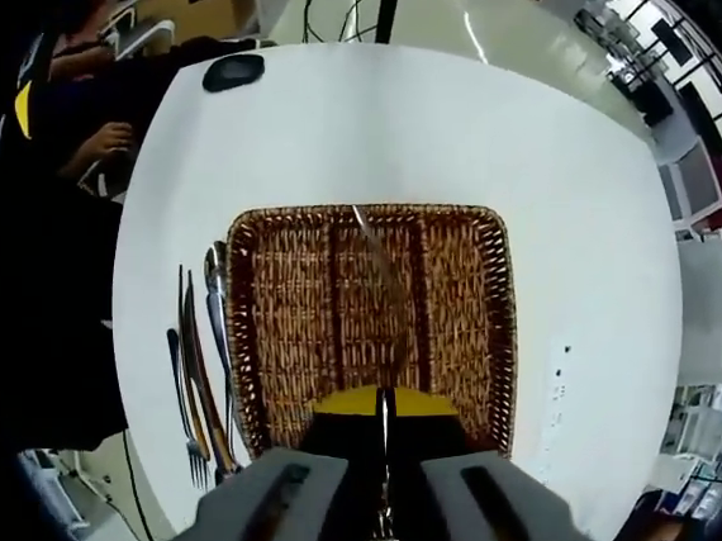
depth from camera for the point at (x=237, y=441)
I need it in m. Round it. It's roughly 0.23m from the lens.
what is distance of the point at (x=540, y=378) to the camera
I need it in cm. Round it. Maybe 26cm.
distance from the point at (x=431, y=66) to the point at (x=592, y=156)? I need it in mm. Approximately 337mm.
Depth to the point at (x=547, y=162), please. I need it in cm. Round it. Estimated at 31cm.
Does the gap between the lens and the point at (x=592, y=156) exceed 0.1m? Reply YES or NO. YES
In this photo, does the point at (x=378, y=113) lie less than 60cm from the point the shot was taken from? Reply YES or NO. YES
